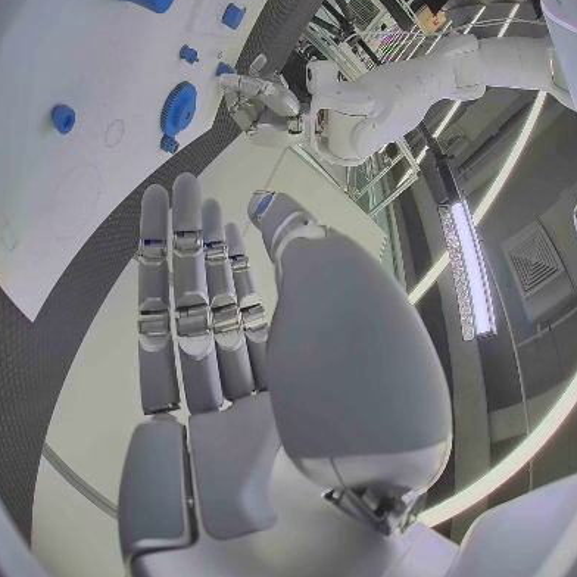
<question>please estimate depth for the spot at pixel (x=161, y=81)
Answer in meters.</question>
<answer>0.138 m</answer>
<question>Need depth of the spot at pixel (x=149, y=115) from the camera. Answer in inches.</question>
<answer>6.1 in</answer>
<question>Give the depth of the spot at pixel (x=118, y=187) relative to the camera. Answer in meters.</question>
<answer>0.173 m</answer>
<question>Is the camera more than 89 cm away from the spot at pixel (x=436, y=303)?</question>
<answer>yep</answer>
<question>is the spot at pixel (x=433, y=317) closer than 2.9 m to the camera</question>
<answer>yep</answer>
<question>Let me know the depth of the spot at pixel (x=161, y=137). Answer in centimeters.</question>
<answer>20.5 cm</answer>
